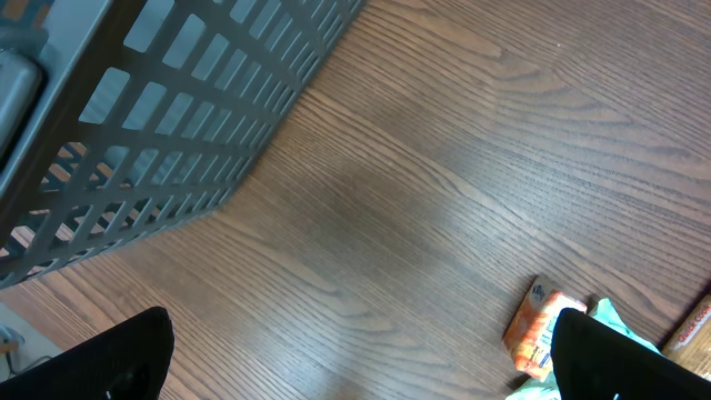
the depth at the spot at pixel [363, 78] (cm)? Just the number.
36.2
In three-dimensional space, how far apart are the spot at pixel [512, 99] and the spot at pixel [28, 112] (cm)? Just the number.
34.4
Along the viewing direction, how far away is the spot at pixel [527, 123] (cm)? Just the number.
33.7
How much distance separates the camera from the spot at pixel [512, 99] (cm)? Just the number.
33.9
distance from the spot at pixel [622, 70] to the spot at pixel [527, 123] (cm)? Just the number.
9.3
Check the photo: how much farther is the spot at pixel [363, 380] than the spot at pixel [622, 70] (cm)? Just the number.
5.3
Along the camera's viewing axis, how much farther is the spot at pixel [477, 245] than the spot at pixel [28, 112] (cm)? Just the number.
22.4
